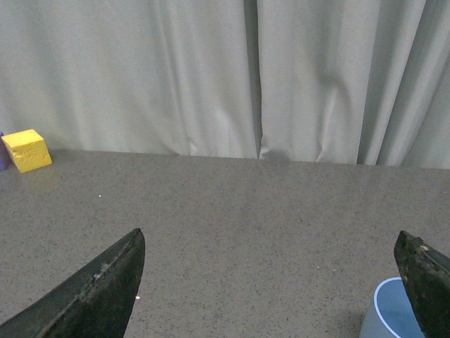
Operator: What's the horizontal offset of the cup from the tool tip in this view?
Robot: It comes to 11.8 centimeters right.
Operator: how much further forward from the fingertips to the cup
Robot: About 7.8 centimeters.
